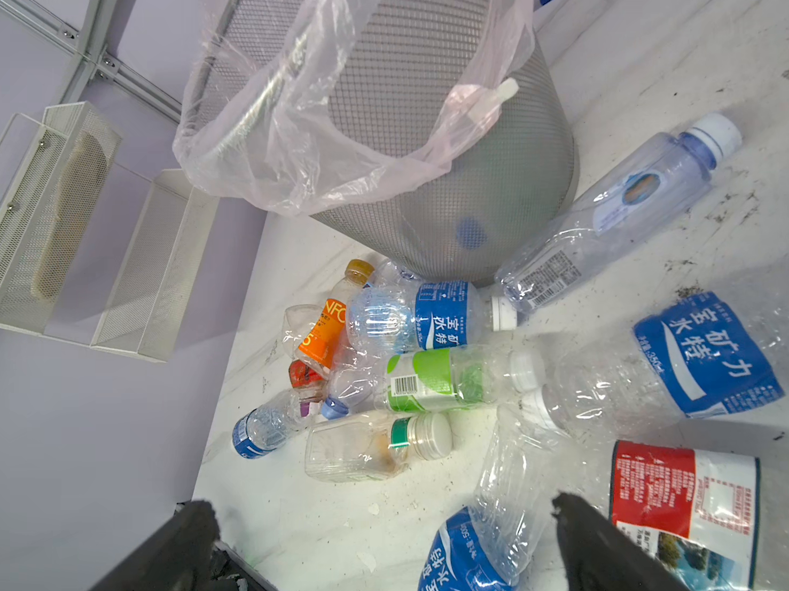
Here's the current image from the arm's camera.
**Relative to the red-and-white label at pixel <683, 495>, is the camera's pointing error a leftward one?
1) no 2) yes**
2)

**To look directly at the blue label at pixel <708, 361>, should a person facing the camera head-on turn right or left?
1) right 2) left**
2)

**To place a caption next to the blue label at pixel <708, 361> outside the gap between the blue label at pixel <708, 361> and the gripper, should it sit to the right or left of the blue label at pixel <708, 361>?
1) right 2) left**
1)

